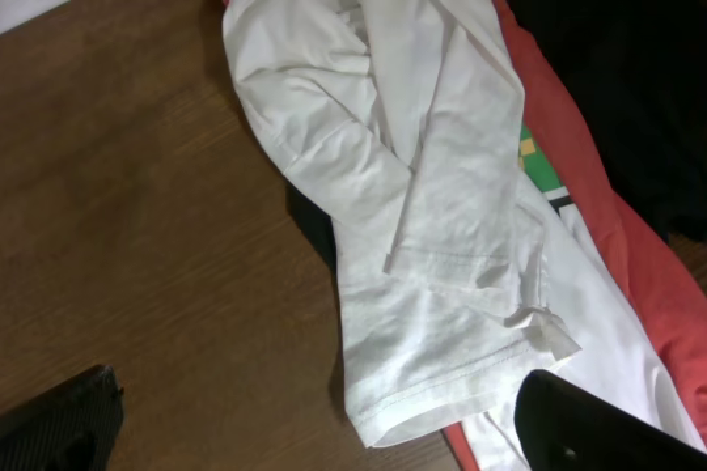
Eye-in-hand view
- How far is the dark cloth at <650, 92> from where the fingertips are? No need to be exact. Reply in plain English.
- The distance separating the dark cloth at <650, 92> from the fingertips is 339 millimeters.
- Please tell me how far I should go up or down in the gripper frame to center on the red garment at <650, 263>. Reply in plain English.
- The TCP, moving up or down in the gripper's frame to center on the red garment at <650, 263>, needs to go 61 millimeters down.
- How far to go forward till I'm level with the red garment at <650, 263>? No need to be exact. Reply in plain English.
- The approach depth from the fingertips to the red garment at <650, 263> is about 173 millimeters.
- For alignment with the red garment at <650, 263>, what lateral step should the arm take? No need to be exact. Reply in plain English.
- Centering the tool tip on the red garment at <650, 263> calls for a sideways translation of 217 millimeters right.
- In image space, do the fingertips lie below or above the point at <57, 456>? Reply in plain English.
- The fingertips appear above the point at <57, 456> in the shot.
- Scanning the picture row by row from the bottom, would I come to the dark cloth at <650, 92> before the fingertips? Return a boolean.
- False.
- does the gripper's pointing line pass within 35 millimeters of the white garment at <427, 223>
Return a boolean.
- false
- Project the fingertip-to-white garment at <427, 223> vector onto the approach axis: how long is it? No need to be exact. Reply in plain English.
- Only counting the approach direction, the white garment at <427, 223> is forward of the fingertip plane by 172 millimeters.
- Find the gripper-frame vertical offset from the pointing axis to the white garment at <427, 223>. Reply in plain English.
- The up/down offset of the white garment at <427, 223> from the tool axis, in the end effector's frame, is 33 millimeters down.
